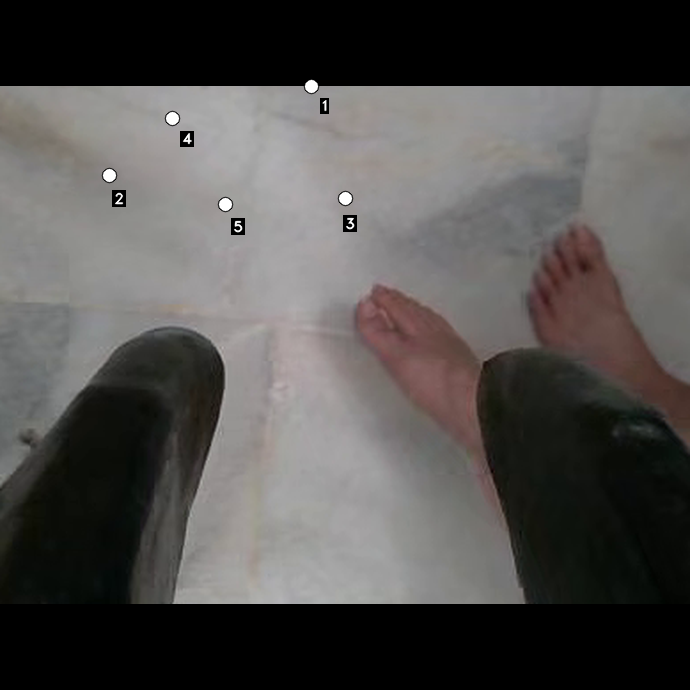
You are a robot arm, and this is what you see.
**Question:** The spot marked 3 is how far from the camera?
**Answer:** 67.1 centimeters

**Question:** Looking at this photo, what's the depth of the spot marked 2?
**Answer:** 63.4 centimeters

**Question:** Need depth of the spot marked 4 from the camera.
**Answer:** 64.4 centimeters

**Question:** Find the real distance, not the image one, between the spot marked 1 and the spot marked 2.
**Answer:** 20.6 centimeters

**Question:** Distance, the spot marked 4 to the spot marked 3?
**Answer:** 17.5 centimeters

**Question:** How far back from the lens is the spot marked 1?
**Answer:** 66.6 centimeters

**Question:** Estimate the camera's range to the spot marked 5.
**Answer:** 65.2 centimeters

